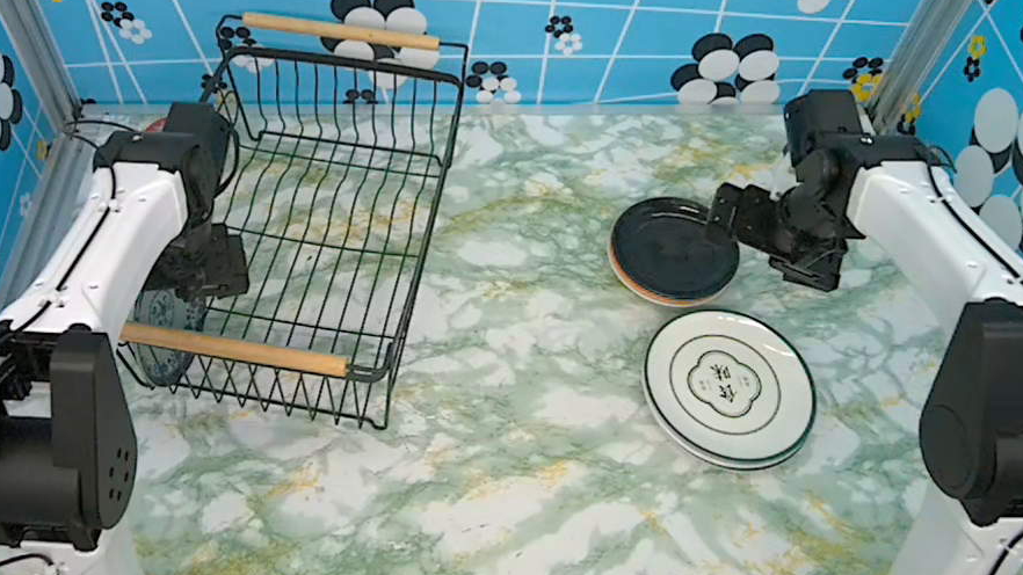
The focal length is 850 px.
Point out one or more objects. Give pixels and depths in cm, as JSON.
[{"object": "white plate green rim", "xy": [726, 387], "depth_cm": 92.3}]
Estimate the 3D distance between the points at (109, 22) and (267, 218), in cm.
35.3
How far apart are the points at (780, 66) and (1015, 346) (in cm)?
77.7
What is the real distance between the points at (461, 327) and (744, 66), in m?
0.573
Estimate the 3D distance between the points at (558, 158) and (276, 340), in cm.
45.7
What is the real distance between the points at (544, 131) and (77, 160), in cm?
65.6
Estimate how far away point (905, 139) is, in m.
0.701
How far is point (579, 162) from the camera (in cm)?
117.1
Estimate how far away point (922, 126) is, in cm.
119.6
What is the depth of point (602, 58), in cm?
119.9
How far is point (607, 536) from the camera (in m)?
0.854
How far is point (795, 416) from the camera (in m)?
0.903
